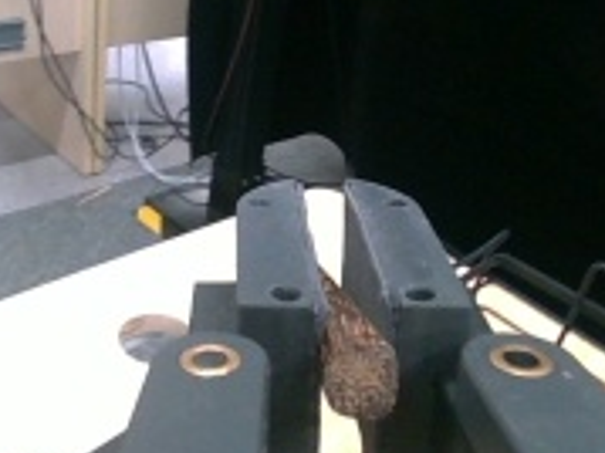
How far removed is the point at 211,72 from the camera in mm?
1528

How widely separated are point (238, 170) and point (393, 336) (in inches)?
60.19

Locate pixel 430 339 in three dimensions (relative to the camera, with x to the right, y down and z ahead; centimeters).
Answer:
(1.4, 1.2, 8.1)

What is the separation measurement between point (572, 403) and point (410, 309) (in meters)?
0.02

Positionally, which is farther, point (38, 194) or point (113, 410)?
point (38, 194)

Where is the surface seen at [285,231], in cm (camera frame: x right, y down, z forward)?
(-0.2, 0.1, 9.5)

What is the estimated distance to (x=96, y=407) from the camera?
40.8 centimetres

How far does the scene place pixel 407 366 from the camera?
0.08m

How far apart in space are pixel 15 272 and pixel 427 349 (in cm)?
146.4

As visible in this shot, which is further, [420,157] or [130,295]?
[420,157]

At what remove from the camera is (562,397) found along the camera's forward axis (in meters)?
0.07

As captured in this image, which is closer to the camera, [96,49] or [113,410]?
[113,410]

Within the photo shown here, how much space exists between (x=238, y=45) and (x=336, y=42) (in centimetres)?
23.1

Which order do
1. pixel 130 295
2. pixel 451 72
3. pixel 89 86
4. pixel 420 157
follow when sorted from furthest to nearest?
pixel 89 86
pixel 420 157
pixel 451 72
pixel 130 295

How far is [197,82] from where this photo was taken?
60.53 inches

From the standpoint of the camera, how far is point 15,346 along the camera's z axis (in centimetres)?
43.4

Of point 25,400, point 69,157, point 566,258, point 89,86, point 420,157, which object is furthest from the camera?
point 69,157

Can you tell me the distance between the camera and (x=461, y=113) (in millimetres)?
1417

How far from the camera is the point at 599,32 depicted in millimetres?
1175

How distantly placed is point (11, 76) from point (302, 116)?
2.770 ft

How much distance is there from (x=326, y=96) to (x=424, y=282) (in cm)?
162.1

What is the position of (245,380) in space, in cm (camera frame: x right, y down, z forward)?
(-0.5, 1.4, 6.7)

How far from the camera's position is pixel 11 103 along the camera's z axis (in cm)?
198.6
